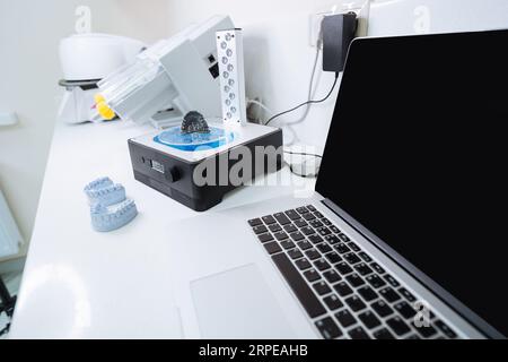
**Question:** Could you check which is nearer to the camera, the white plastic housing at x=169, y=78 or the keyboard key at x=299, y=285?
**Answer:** The keyboard key

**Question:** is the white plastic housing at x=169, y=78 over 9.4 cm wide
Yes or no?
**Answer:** Yes

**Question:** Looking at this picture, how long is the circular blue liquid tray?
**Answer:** 13.5 cm

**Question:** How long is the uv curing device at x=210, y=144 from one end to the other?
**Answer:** 29.6 cm

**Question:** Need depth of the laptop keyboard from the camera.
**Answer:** 35.3 cm

